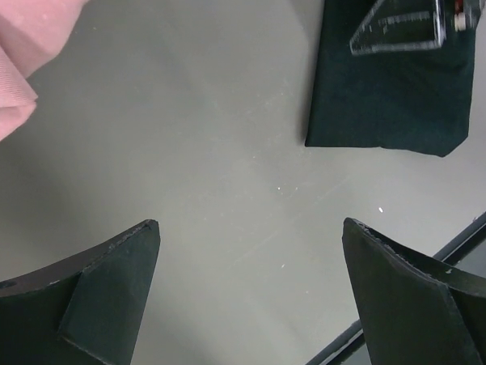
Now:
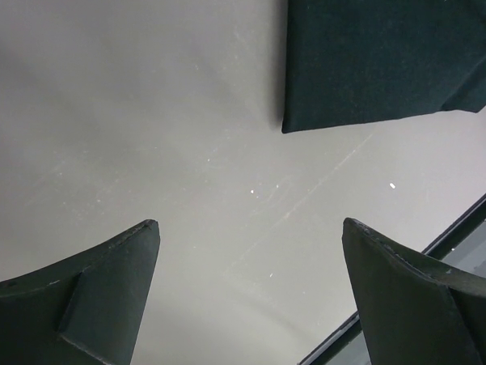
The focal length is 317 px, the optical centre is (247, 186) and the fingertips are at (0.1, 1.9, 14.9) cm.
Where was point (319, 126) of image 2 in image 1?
[330, 145]
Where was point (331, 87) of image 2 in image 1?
[339, 117]
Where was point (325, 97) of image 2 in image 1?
[335, 123]
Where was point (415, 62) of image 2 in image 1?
[395, 111]
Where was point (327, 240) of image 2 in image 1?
[329, 244]
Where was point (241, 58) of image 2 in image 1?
[285, 95]
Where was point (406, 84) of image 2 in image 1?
[390, 124]
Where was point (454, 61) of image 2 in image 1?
[421, 115]
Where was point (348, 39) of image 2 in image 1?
[350, 90]
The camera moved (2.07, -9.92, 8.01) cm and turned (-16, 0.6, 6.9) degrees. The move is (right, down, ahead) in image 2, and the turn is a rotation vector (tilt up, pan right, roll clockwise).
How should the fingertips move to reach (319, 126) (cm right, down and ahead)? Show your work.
In image 1: (330, 145)
Lens distortion: small
Corrected for the turn = (330, 145) rotated by (16, -0.6, -6.9) degrees = (322, 39)
Parallax in y = 39 - 126 = -87 px
Pixels from centre = 39 - 186 = -147 px
Depth = (focal length · move down - pixels from centre · move ahead) / parallax = (317 · (-9.92) - (-147) · 8.01) / (-87) = (-3144.64 - (-1177.47)) / (-87) = -1967.17 / (-87) = 22.6 cm
Right of the camera = (x - centre x) · depth / focal length = (319 - 247) · 22.6 / 317 = 5.1 cm
Down from the camera = (y - centre y) · depth / focal length = (126 - 186) · 22.6 / 317 = -4.3 cm
From the fingertips = (right, down, depth) - fingertips = (5.1, -4.3, 22.6) - (0.1, 1.9, 14.9) = (5.0, -6.2, 7.7) cm
Between the fingers? no
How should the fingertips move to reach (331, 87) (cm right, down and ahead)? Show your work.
In image 1: (339, 117)
Lens distortion: small
Corrected for the turn = (339, 117) rotated by (16, -0.6, -6.9) degrees = (330, 4)
Parallax in y = 4 - 87 = -83 px
Pixels from centre = 4 - 186 = -182 px
Depth = (focal length · move down - pixels from centre · move ahead) / parallax = (317 · (-9.92) - (-182) · 8.01) / (-83) = (-3144.64 - (-1457.82)) / (-83) = -1686.82 / (-83) = 20.3 cm
Right of the camera = (x - centre x) · depth / focal length = (331 - 247) · 20.3 / 317 = 5.4 cm
Down from the camera = (y - centre y) · depth / focal length = (87 - 186) · 20.3 / 317 = -6.3 cm
From the fingertips = (right, down, depth) - fingertips = (5.4, -6.3, 20.3) - (0.1, 1.9, 14.9) = (5.3, -8.2, 5.4) cm
Between the fingers? no
